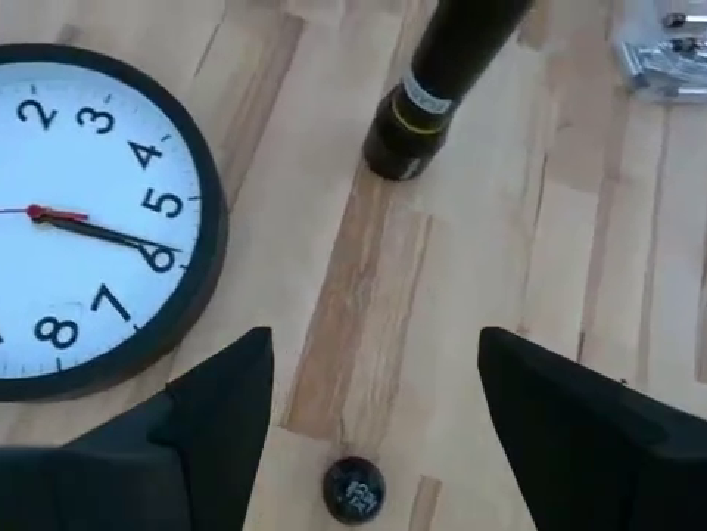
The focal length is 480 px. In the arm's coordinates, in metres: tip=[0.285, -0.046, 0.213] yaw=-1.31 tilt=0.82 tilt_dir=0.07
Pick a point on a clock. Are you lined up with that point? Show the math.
Clock: pixel (19, 214)
Where the gripper would land, going straight down: (288, 447)
Gap right in the image ≈ -0.165 m
Gap up in the image ≈ 0.118 m
Image right, in the arm's axes = (cos(yaw), sin(yaw)) = (cos(-1.31), sin(-1.31)) = (0.258, -0.966)
Image up, in the arm's axes = (-sin(yaw), cos(yaw)) = (0.966, 0.258)
Move = gap right × image right + gap up × image up = -0.165 × (0.258, -0.966) + 0.118 × (0.966, 0.258) = (0.071, 0.190) m
Goal = tip + move = (0.285, -0.046) + (0.071, 0.190) = (0.356, 0.144) m
Distance to move = √(0.071² + 0.190²) = 0.203 m
Lined up (within 0.02 m)? 0.203 ≥ 0.02, so no
